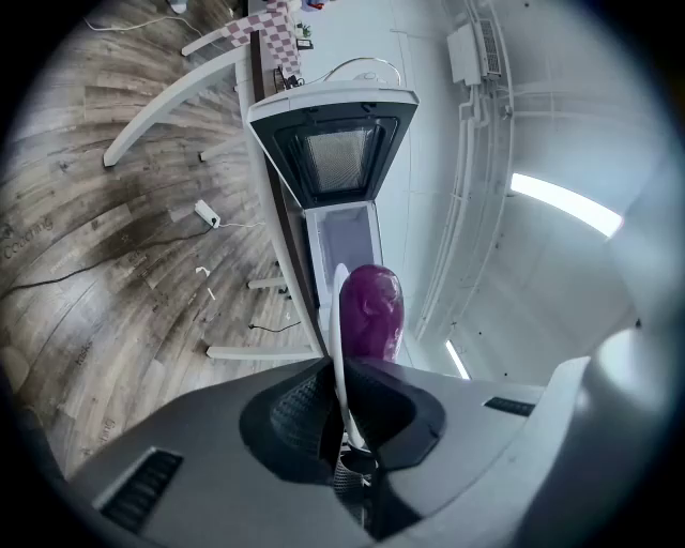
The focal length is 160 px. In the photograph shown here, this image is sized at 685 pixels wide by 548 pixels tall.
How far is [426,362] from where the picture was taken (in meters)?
3.576

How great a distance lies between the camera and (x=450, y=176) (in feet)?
7.089

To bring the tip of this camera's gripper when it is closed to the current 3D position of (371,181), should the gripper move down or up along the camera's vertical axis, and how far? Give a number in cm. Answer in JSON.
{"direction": "up", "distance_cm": 28.9}

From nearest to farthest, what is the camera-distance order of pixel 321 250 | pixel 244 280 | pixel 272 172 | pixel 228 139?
pixel 272 172
pixel 321 250
pixel 228 139
pixel 244 280

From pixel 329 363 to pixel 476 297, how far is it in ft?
13.119

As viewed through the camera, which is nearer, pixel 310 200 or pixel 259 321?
pixel 310 200

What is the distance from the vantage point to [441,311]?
3.463m

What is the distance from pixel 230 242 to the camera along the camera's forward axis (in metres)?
1.148

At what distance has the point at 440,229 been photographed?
2.739m

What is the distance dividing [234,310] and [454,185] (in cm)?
322.4

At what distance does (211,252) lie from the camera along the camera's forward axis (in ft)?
3.003

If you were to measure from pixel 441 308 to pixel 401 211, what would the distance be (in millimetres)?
2493

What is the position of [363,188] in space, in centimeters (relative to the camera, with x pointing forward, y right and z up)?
(43.3, 5.9, 24.2)

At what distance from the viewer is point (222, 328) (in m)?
0.919

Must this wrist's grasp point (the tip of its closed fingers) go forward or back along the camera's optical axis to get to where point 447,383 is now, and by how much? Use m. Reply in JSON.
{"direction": "back", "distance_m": 0.052}

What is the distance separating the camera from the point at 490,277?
2508 mm

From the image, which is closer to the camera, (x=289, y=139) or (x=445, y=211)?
(x=289, y=139)

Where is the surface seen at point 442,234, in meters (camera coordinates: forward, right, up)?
(2.685, 1.847, 0.704)

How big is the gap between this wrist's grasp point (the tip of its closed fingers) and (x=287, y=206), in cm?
37.7

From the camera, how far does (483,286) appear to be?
2.682 m

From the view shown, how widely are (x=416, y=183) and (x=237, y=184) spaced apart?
2.480 m

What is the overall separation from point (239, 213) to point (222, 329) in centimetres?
101.6

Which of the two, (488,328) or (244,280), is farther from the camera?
(488,328)

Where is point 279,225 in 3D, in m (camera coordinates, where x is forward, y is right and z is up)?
(0.390, -0.162, 0.122)

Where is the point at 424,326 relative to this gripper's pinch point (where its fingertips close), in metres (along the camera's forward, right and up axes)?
(3.548, 2.011, -1.296)

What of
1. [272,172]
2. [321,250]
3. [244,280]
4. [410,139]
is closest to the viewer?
[272,172]

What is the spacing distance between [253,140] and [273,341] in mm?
1827
